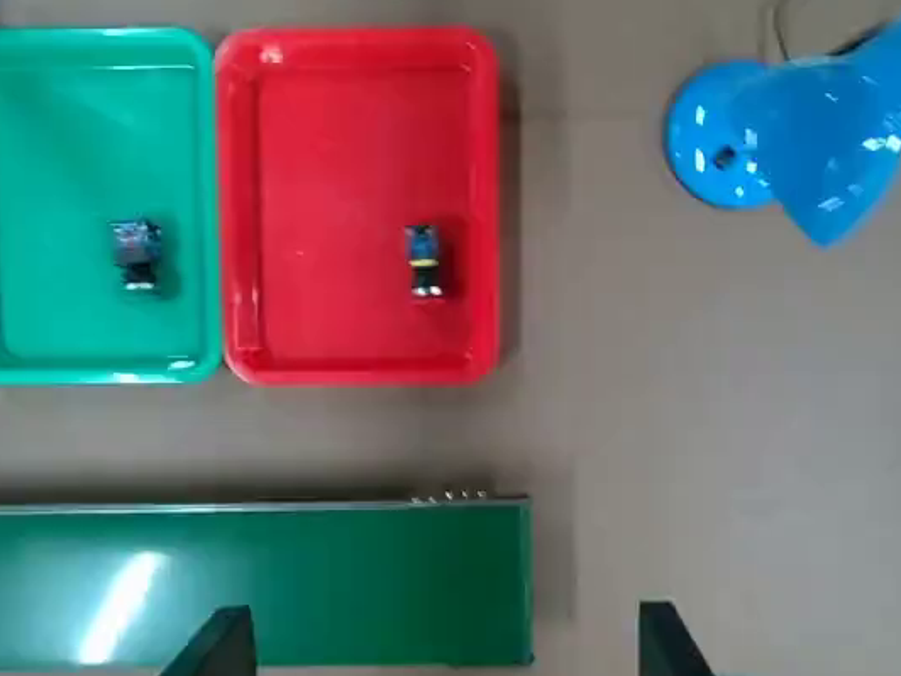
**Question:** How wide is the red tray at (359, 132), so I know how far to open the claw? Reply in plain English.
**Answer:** About 25.9 cm across.

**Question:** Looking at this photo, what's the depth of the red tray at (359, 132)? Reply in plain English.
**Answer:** Somewhere near 63.6 cm.

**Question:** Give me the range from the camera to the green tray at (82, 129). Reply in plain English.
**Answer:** About 63.9 cm.

